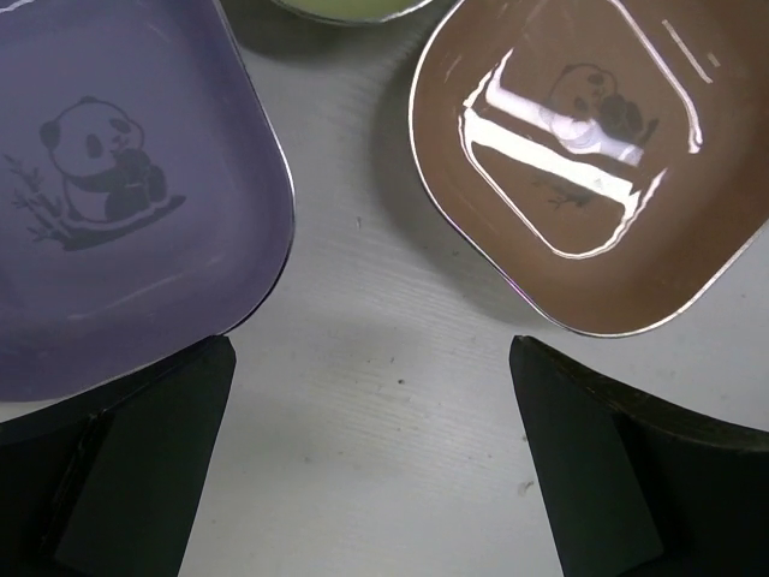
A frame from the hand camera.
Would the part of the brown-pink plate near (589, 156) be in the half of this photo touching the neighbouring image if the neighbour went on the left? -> no
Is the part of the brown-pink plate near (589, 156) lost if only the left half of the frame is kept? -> yes
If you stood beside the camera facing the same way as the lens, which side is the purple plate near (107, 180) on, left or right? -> left
